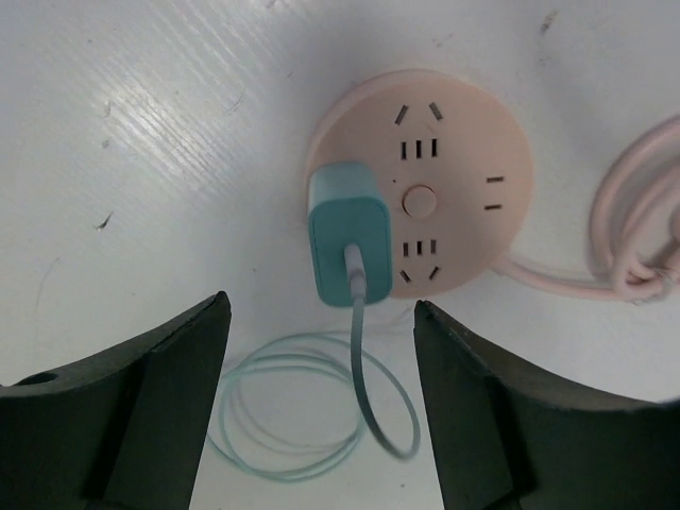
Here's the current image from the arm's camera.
Q: If the camera panned right, would the round pink socket hub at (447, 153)'s distance from the centre of the view grow?
A: no
Q: Is the statement 'the round pink socket hub is to the right of the gripper, as the camera sees it' false or true?
A: true
